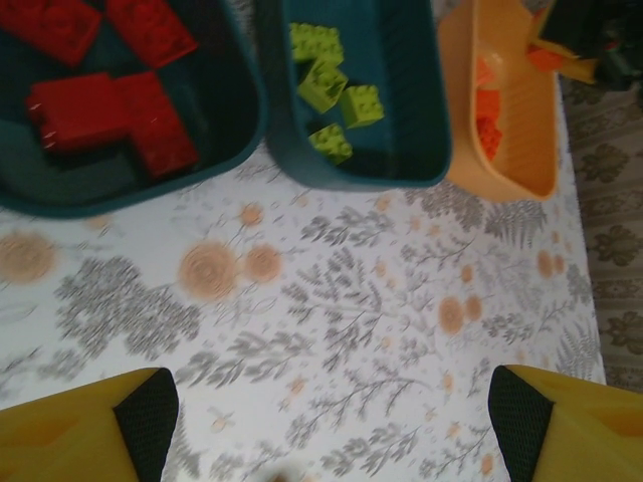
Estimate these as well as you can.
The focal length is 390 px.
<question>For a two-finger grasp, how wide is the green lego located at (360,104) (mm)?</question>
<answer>Around 38 mm.</answer>
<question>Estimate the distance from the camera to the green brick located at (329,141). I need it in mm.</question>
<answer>Around 324 mm.</answer>
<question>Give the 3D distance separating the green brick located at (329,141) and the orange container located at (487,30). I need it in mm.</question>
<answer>Around 328 mm.</answer>
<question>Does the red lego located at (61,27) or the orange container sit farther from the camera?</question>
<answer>The orange container.</answer>
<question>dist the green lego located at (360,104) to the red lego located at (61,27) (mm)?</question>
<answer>Around 223 mm.</answer>
